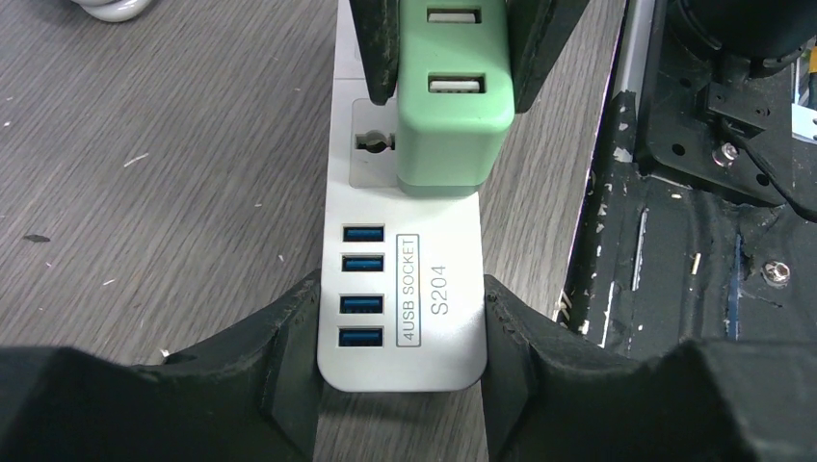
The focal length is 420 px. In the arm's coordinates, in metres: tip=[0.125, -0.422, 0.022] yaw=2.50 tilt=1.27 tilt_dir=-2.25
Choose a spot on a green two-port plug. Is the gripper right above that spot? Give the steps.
Green two-port plug: pixel (448, 124)
Where the gripper would land: (401, 283)
Gap right in the picture ≈ 0.002 m
Gap up in the picture ≈ 0.015 m
Picture right, in the arm's axes = (cos(yaw), sin(yaw)) = (cos(2.50), sin(2.50)) = (-0.801, 0.598)
Picture up, in the arm's axes = (-sin(yaw), cos(yaw)) = (-0.598, -0.801)
Move = gap right * picture right + gap up * picture up = 0.002 * (-0.801, 0.598) + 0.015 * (-0.598, -0.801) = (-0.011, -0.011) m
Target = tip + move = (0.125, -0.422) + (-0.011, -0.011) = (0.114, -0.433) m
Distance to move = sqrt((-0.011)^2 + (-0.011)^2) = 0.016 m
Lined up (within 0.02 m)? 0.016 < 0.02, so yes
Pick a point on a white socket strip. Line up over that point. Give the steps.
White socket strip: pixel (434, 318)
Where the gripper would land: (401, 283)
Gap right in the picture ≈ 0.007 m
Gap up in the picture ≈ -0.017 m
Picture right, in the arm's axes = (cos(yaw), sin(yaw)) = (cos(2.50), sin(2.50)) = (-0.801, 0.598)
Picture up, in the arm's axes = (-sin(yaw), cos(yaw)) = (-0.598, -0.801)
Move = gap right * picture right + gap up * picture up = 0.007 * (-0.801, 0.598) + (-0.017) * (-0.598, -0.801) = (0.005, 0.018) m
Target = tip + move = (0.125, -0.422) + (0.005, 0.018) = (0.130, -0.404) m
Distance to move = sqrt(0.005^2 + 0.018^2) = 0.019 m
Lined up already (within 0.02 m)? 0.019 < 0.02, so yes
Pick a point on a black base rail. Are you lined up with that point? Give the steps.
Black base rail: pixel (694, 242)
Where the gripper would land: (401, 283)
Gap right in the picture ≈ 0.128 m
Gap up in the picture ≈ 0.024 m
Picture right, in the arm's axes = (cos(yaw), sin(yaw)) = (cos(2.50), sin(2.50)) = (-0.801, 0.598)
Picture up, in the arm's axes = (-sin(yaw), cos(yaw)) = (-0.598, -0.801)
Move = gap right * picture right + gap up * picture up = 0.128 * (-0.801, 0.598) + 0.024 * (-0.598, -0.801) = (-0.117, 0.057) m
Target = tip + move = (0.125, -0.422) + (-0.117, 0.057) = (0.008, -0.365) m
Distance to move = sqrt((-0.117)^2 + 0.057^2) = 0.130 m
Lined up (within 0.02 m)? 0.130 >= 0.02, so no
